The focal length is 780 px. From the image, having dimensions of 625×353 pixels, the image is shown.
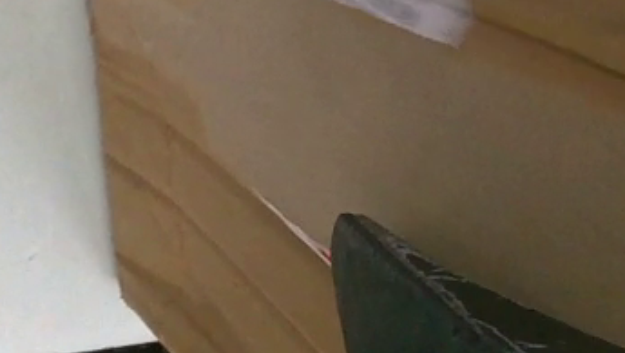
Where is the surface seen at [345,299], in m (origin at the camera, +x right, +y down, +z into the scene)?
(0.005, 0.022, 0.145)

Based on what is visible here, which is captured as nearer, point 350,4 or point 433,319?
point 433,319

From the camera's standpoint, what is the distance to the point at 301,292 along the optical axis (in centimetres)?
18.7

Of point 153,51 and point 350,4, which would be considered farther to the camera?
point 153,51

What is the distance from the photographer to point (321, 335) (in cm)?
18.3

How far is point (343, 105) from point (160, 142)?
9.3 cm

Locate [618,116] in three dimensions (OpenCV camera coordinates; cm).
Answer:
(3.9, -0.8, 11.2)

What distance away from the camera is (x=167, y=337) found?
0.27 meters

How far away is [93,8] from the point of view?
0.25m

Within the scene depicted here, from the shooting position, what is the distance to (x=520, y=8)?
4.67 inches

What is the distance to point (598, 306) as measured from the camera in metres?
0.12

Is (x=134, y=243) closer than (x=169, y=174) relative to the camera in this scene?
No

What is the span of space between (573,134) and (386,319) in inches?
1.47

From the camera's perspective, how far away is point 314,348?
187 millimetres

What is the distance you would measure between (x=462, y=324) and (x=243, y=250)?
11.4 cm

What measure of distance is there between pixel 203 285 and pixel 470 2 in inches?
5.38

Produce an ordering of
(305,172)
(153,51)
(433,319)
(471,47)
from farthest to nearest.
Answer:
(153,51)
(305,172)
(471,47)
(433,319)

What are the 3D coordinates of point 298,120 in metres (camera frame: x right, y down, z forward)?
(-0.004, -0.012, 0.171)

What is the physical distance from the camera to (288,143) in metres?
0.18

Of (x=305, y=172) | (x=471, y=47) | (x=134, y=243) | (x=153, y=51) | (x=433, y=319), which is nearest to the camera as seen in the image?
(x=433, y=319)

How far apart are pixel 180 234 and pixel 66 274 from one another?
8.4cm

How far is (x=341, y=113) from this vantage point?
6.22 inches
